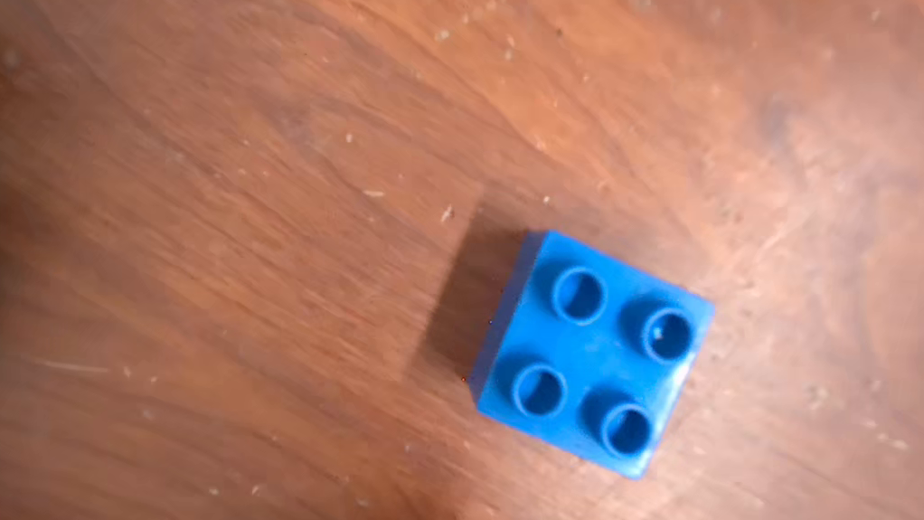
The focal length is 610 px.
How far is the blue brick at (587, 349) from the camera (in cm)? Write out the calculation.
Real span ~ 3.2 cm
Edges: (548, 441), (625, 264)
Span in the image = sqrt((625 - 548)**2 + (441 - 264)**2) = 193 px
Distance = focal length * real span / span in the image = 610 * 3.2 / 193 = 10.1 cm
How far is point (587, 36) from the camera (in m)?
0.12
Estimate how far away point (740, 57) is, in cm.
11.9
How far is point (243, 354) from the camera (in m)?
0.12
